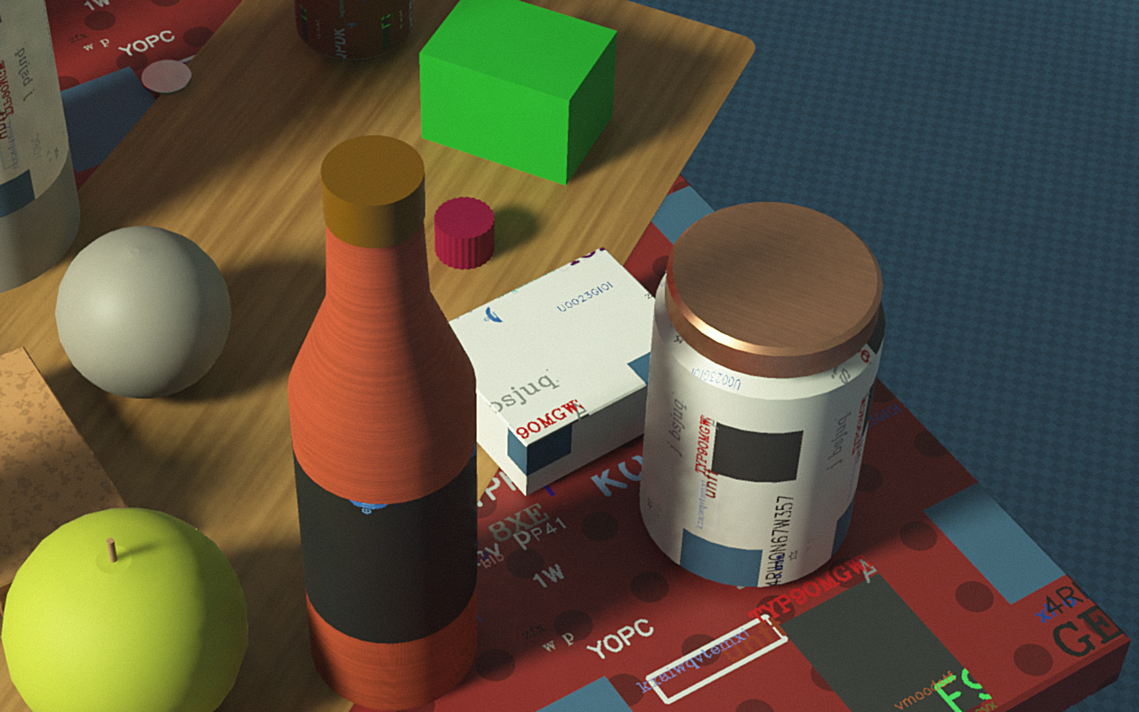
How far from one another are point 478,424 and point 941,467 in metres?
0.18

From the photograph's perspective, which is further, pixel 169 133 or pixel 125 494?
pixel 169 133

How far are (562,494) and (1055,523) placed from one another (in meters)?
1.03

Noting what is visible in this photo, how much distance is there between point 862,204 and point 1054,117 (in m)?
0.22

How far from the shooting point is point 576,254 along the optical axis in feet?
3.26

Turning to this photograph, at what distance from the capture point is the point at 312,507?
2.526 feet

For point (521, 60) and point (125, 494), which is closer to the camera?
point (125, 494)

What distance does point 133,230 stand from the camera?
35.69 inches

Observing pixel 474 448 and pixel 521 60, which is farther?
pixel 521 60

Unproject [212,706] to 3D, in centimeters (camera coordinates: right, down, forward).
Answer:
(-12.0, 11.8, 80.2)

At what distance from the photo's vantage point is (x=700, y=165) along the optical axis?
2.13 m

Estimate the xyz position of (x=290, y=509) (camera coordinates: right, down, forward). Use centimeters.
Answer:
(-10.5, 5.8, 89.7)

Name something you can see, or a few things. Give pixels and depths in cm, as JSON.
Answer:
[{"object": "jar", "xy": [759, 392], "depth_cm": 79.6}, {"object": "coin", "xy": [166, 77], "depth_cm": 105.9}]

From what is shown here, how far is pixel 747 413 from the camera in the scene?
0.80 meters

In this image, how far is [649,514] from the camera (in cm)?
88.1

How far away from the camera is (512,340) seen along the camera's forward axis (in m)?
0.92

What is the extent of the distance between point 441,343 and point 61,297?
229 millimetres

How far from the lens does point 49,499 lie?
86.9cm
